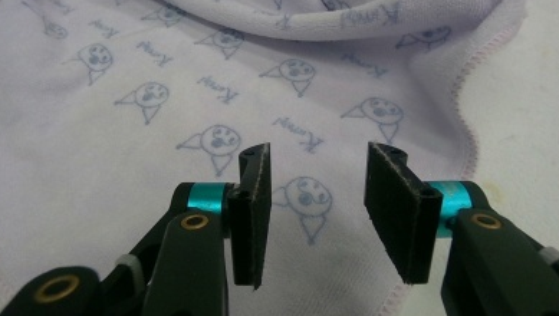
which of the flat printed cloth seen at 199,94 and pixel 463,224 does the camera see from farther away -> Farther: the flat printed cloth seen at 199,94
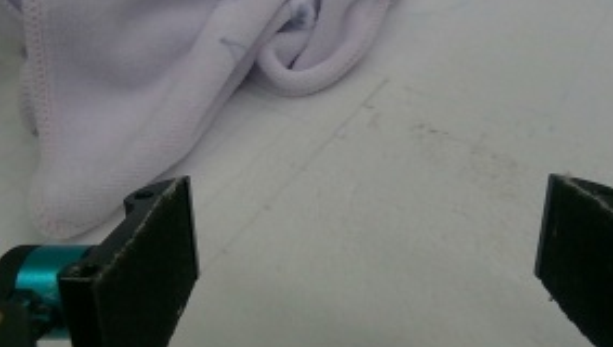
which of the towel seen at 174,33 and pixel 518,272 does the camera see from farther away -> Farther: the towel seen at 174,33
